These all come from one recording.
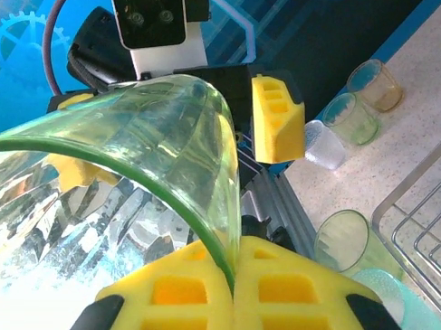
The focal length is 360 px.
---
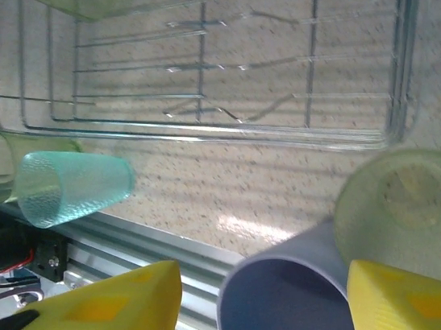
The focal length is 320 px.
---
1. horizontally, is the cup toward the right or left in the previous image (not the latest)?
right
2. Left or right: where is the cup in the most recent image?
left
